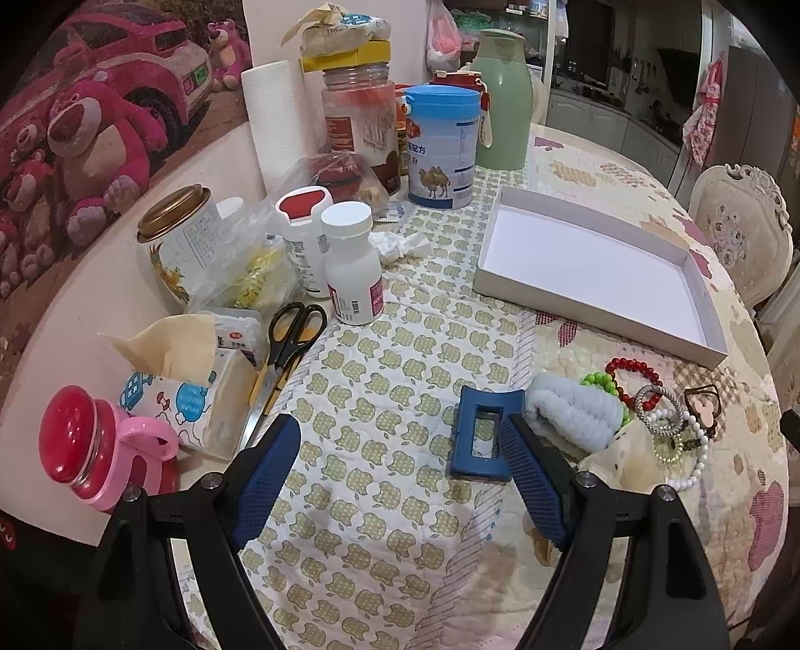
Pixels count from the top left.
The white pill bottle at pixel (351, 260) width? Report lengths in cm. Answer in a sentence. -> To grasp the white pill bottle at pixel (351, 260), the gripper must open about 4.5 centimetres.
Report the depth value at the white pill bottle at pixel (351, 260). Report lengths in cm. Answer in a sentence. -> From the lens, the white pill bottle at pixel (351, 260) is about 23.8 centimetres away.
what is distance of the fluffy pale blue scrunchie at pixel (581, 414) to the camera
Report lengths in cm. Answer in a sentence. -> From the lens, the fluffy pale blue scrunchie at pixel (581, 414) is about 18.9 centimetres away.
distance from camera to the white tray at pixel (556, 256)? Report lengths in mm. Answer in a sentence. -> The white tray at pixel (556, 256) lies at roughly 342 millimetres from the camera.
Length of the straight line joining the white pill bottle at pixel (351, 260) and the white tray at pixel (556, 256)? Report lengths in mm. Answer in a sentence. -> The direct distance between the white pill bottle at pixel (351, 260) and the white tray at pixel (556, 256) works out to 260 millimetres.
